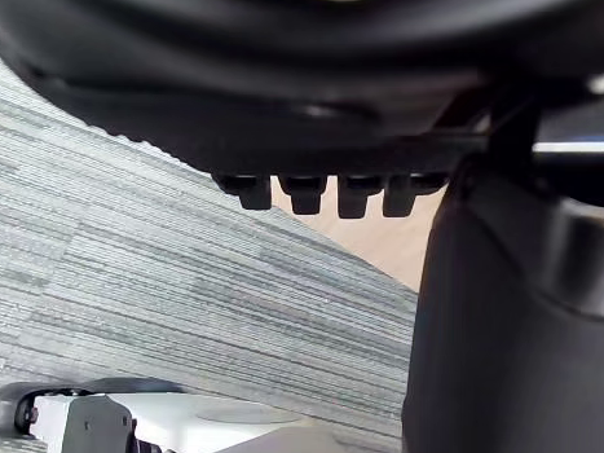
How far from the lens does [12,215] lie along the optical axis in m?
0.493

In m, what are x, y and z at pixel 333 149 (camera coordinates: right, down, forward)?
(0.005, -0.013, 0.064)

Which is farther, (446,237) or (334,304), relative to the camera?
(334,304)

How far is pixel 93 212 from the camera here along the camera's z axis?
525 mm

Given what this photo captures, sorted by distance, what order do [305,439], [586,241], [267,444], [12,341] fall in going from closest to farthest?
[586,241] < [267,444] < [305,439] < [12,341]

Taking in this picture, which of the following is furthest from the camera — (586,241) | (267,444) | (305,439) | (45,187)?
(45,187)

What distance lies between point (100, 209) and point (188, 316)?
18.4cm

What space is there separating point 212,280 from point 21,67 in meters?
0.497

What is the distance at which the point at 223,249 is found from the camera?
55.7cm

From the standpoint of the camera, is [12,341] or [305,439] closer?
[305,439]

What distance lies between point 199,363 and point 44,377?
16.3 centimetres

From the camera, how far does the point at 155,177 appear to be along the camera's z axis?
0.573 m

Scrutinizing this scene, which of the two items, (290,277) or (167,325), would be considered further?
(290,277)

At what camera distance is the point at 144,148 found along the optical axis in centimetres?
58.7

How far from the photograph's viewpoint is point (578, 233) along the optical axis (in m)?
0.034

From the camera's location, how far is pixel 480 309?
0.044 meters

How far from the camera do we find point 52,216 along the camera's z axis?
1.661 feet

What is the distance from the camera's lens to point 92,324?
46.7cm

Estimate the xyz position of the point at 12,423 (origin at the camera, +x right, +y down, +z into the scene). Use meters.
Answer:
(-0.290, 0.198, 0.385)

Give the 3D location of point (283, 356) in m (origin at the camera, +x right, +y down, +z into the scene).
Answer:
(-0.026, 0.180, 0.517)

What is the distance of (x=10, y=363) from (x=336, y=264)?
42.2 centimetres

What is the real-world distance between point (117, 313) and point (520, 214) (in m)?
0.517

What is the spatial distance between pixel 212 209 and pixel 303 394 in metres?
0.294
